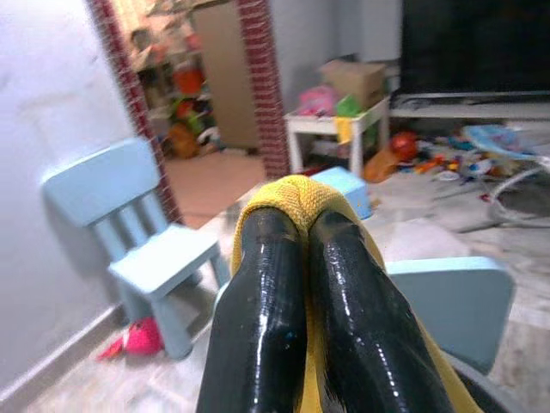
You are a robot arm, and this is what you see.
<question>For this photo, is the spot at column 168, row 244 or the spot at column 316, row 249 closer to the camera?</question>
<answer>The spot at column 316, row 249</answer>
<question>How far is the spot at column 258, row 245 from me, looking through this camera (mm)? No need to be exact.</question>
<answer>73 millimetres</answer>
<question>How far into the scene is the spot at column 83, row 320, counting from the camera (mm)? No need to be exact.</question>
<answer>1163 millimetres</answer>
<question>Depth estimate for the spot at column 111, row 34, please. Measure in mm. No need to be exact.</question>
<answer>1100 millimetres</answer>
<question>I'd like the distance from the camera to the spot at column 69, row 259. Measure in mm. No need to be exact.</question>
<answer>1105 millimetres</answer>
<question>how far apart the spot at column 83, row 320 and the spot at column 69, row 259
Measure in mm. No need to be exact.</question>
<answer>221 millimetres</answer>
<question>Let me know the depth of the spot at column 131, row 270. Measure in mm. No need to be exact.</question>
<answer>1108 millimetres</answer>
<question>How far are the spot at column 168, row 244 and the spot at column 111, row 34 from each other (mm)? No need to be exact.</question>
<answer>697 millimetres</answer>
